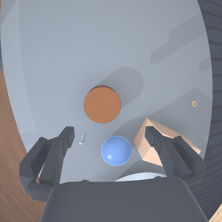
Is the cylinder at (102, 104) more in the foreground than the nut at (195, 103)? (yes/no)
Yes.
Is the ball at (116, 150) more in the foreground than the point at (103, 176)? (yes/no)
Yes.
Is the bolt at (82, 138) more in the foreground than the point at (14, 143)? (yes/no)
Yes.
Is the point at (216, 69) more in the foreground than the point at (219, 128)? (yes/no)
Yes.
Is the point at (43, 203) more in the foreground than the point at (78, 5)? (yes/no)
No.
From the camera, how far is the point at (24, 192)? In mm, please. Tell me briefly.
Somewhere near 1241 millimeters.
